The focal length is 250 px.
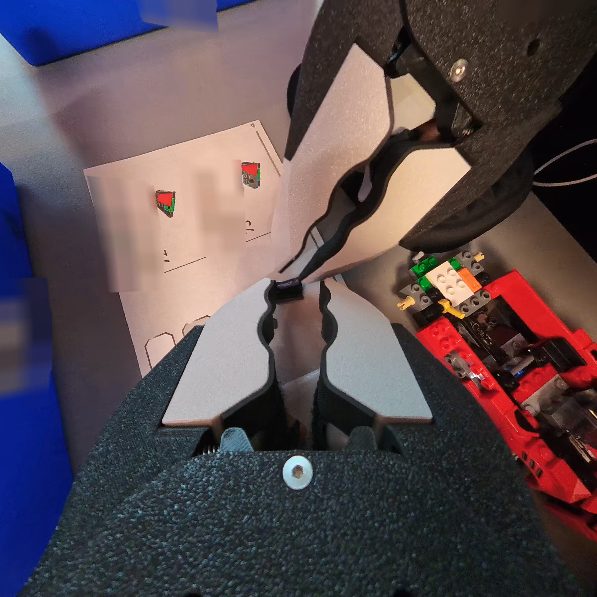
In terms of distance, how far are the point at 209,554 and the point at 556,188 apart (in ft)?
0.911

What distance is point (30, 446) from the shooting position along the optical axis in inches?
4.20

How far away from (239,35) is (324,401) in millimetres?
304

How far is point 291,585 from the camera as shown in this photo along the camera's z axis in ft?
0.122

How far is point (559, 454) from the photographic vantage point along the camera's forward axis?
0.111m

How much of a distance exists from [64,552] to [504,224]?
0.245m

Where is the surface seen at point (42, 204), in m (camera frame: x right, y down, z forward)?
(-0.167, -0.061, 0.163)

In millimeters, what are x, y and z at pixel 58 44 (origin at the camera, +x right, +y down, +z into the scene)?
(-185, -195, 193)

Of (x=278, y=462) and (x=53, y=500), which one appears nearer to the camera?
(x=278, y=462)

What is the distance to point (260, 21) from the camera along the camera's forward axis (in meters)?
0.225

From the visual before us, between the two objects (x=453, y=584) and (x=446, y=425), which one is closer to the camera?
(x=453, y=584)

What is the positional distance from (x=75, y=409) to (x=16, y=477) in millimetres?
36

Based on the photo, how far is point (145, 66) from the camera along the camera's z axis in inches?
8.02

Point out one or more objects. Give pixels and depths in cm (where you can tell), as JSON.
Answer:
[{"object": "red Lego car build", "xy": [504, 371], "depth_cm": 13.2}, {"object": "instruction sheet", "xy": [193, 181]}]

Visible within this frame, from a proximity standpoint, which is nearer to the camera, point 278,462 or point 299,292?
point 278,462

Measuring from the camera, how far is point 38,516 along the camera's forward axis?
3.89 inches

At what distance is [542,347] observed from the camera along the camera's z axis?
0.133 m

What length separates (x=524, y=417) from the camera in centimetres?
11.3
